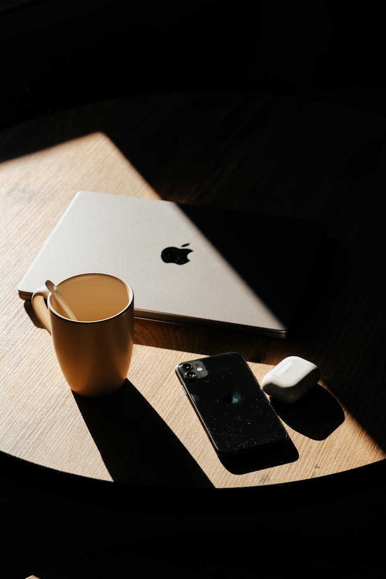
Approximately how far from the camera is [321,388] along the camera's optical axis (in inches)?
32.7

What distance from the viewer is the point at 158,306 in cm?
93

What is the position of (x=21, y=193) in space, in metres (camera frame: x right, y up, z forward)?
(-0.32, 0.18, 1.20)

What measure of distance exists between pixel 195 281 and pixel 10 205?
42 cm

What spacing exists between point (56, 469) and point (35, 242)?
47 cm

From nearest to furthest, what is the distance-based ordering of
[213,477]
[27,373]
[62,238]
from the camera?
1. [213,477]
2. [27,373]
3. [62,238]

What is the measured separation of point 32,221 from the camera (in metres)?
1.13

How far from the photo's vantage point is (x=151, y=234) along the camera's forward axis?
3.45 feet

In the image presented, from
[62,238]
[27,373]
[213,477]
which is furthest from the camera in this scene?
[62,238]

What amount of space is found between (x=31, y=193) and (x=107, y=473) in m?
0.65

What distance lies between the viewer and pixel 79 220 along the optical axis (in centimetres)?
109

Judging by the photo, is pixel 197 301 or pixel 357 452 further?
pixel 197 301

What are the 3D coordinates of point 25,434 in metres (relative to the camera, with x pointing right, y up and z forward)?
(-0.20, -0.17, 0.77)

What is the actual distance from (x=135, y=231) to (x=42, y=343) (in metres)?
0.26

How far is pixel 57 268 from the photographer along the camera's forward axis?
987 millimetres

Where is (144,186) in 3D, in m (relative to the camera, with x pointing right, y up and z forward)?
(-0.09, 0.20, 1.22)

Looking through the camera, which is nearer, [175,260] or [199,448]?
[199,448]

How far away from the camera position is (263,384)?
0.81 meters

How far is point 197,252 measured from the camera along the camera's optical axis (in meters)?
1.01

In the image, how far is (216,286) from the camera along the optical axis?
3.13 feet

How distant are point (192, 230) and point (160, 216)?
0.22 ft

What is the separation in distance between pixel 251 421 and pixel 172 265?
12.3 inches

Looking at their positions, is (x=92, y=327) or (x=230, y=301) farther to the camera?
(x=230, y=301)
